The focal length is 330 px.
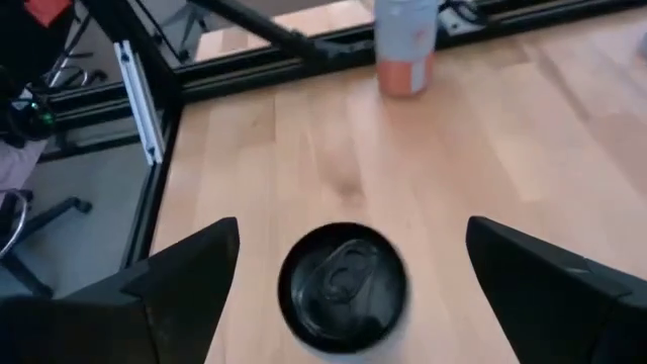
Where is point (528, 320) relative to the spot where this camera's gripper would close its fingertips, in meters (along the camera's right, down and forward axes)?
(0.040, 0.015, -0.029)

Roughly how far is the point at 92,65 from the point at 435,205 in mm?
3030

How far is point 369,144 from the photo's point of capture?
378mm

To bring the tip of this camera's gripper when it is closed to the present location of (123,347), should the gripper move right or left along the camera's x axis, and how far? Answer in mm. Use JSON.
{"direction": "left", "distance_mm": 44}

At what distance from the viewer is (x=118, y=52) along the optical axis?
406 mm

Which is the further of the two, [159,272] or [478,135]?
[478,135]

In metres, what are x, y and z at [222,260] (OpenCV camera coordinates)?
(-0.029, 0.022, 0.093)

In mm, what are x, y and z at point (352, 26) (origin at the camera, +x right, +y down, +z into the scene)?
(43, -234, 490)

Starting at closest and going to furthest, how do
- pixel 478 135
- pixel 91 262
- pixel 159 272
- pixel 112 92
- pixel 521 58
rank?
pixel 159 272
pixel 478 135
pixel 521 58
pixel 112 92
pixel 91 262

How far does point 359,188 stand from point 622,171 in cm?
24.4

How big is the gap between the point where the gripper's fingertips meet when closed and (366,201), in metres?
0.227

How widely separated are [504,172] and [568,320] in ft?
0.945

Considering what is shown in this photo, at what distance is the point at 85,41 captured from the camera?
2.782 m

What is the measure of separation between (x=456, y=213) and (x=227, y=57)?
40.3 centimetres

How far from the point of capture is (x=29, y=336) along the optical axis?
3.9cm

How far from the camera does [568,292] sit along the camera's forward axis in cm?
6.8

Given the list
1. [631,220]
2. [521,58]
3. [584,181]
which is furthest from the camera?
[521,58]

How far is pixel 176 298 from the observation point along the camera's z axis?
0.070m

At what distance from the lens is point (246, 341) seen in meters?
0.278

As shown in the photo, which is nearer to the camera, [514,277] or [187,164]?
[514,277]

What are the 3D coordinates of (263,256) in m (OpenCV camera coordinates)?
(-0.059, 0.072, 0.321)

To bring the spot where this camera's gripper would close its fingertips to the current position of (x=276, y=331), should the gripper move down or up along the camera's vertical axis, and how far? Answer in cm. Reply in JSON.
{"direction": "down", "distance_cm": 10.7}

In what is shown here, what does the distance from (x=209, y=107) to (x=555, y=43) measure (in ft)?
1.544

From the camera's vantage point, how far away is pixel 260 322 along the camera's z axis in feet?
0.935

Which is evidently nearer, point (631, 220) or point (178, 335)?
point (178, 335)

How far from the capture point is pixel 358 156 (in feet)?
1.215

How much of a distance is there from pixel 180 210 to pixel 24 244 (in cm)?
162.7
